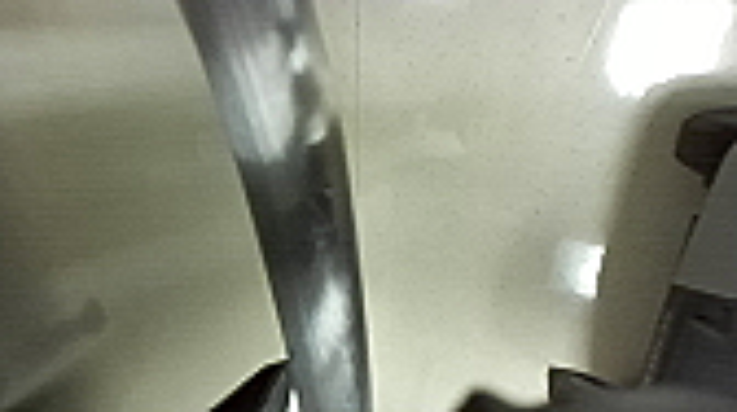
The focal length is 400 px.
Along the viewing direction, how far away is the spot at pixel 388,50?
743 mm
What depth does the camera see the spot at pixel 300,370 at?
194 mm
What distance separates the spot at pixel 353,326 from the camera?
198 mm
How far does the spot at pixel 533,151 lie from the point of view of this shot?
701 mm
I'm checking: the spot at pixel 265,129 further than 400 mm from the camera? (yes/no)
no
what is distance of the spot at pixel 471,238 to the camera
790 mm
